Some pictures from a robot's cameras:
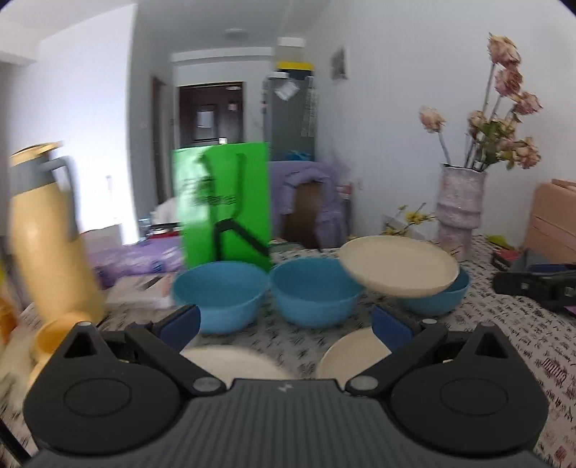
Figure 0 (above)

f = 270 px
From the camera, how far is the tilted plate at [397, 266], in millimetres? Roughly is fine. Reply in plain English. Looking through the camera, the tilted plate at [397, 266] is about 382 millimeters away.
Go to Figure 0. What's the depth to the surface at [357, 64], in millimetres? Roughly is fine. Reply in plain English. The distance from the camera to the surface at [357, 64] is 1650 millimeters.
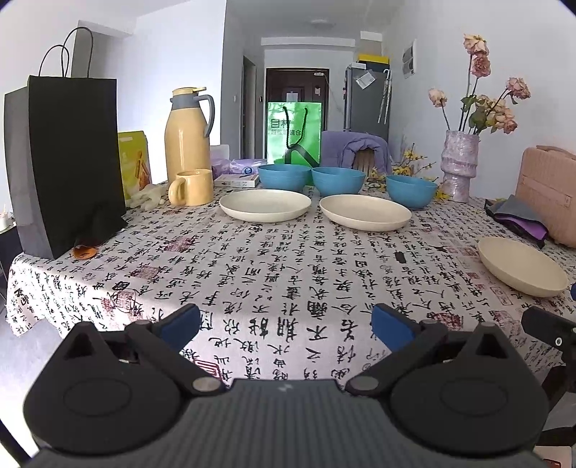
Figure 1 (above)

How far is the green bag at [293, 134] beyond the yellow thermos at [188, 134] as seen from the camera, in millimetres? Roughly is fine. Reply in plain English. Depth-wise, the green bag at [293, 134] exceeds the yellow thermos at [188, 134] by 127 millimeters.
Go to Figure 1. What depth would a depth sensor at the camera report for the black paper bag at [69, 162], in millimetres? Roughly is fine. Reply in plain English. The black paper bag at [69, 162] sits 349 millimeters from the camera.
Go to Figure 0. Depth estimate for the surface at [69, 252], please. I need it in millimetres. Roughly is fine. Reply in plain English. The photo places the surface at [69, 252] at a depth of 305 millimeters.
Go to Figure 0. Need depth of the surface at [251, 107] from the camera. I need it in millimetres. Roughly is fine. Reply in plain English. The camera depth at the surface at [251, 107] is 4176 millimeters.
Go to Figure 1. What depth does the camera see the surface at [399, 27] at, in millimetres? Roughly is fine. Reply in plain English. Relative to the camera, the surface at [399, 27] sits at a depth of 2080 millimeters.
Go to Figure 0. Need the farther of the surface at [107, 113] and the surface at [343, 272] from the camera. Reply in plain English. Ranking the surface at [107, 113] and the surface at [343, 272] by depth, the farther comes out as the surface at [107, 113].
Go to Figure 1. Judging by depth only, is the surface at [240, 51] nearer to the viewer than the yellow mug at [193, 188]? No.
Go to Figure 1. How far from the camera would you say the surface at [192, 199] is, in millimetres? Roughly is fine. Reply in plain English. From where the picture was taken, the surface at [192, 199] is about 600 millimeters away.
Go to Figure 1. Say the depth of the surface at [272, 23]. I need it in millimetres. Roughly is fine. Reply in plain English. Measured from the camera, the surface at [272, 23] is 3142 millimeters away.
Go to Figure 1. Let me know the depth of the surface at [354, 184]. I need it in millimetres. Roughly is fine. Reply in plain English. The photo places the surface at [354, 184] at a depth of 647 millimeters.
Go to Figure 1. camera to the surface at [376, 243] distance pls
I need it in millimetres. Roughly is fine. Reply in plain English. The depth of the surface at [376, 243] is 432 millimeters.
